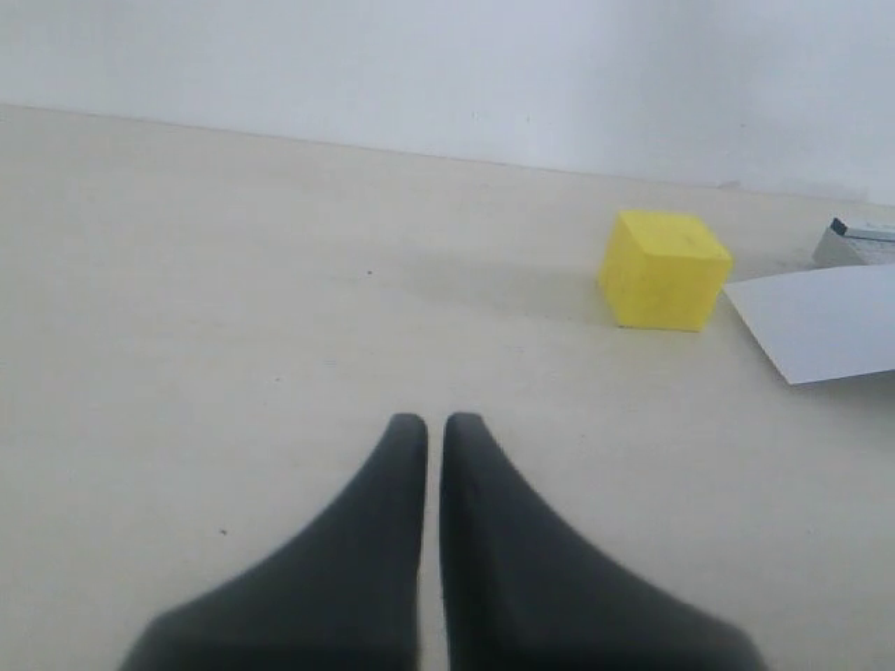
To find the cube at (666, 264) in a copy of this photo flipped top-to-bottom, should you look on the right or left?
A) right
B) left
A) right
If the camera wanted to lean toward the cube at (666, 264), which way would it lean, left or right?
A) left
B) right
B) right
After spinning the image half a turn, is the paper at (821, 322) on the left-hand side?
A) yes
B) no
A) yes
